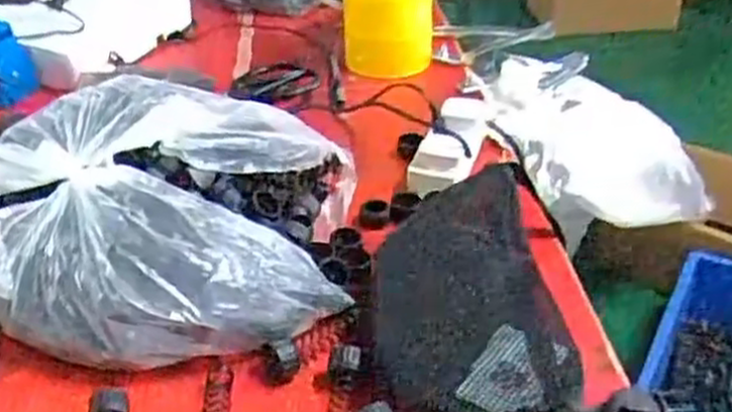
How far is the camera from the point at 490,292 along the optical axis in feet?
2.243

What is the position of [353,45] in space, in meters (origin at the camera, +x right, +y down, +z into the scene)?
(-0.019, -0.214, 1.079)

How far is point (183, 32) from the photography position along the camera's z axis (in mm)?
1253

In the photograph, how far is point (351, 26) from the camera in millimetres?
1162

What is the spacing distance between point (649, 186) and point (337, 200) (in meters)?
1.008

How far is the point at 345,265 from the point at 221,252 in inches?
5.27

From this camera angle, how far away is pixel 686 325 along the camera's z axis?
5.676ft

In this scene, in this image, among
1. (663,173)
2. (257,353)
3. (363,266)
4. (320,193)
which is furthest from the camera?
(663,173)

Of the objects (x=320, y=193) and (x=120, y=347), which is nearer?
(x=120, y=347)

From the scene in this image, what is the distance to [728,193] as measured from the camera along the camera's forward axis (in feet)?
6.171

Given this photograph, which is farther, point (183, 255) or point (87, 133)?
point (87, 133)

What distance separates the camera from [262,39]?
1184 mm

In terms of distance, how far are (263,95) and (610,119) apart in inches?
29.14

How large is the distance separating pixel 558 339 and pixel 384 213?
9.78 inches

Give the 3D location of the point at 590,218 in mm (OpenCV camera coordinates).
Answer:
(432, 21, 1711)

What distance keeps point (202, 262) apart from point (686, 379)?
4.278 feet

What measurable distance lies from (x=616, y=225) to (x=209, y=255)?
1244 mm

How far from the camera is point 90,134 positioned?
0.757m

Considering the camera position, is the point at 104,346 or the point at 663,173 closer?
the point at 104,346

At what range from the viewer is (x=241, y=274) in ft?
2.151

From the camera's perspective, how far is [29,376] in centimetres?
66.5

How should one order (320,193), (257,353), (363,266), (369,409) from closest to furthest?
(369,409) → (257,353) → (363,266) → (320,193)

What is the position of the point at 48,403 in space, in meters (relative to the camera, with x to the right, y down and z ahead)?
(-0.259, 0.162, 0.636)
